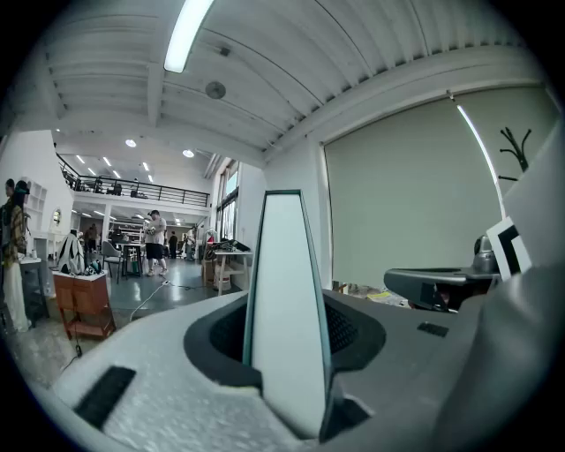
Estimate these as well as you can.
From the camera's point of view, is pixel (371, 256) more than 0.6 m away? True or false?
true
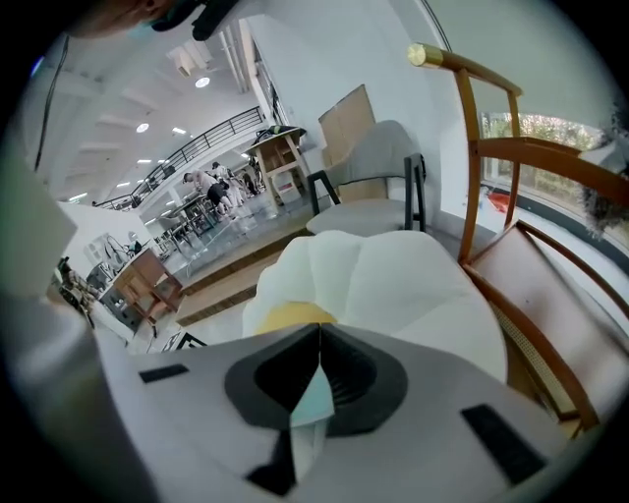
From the camera's point of view, is the grey chair at (379, 167) more than 0.33 m away? True or false?
true
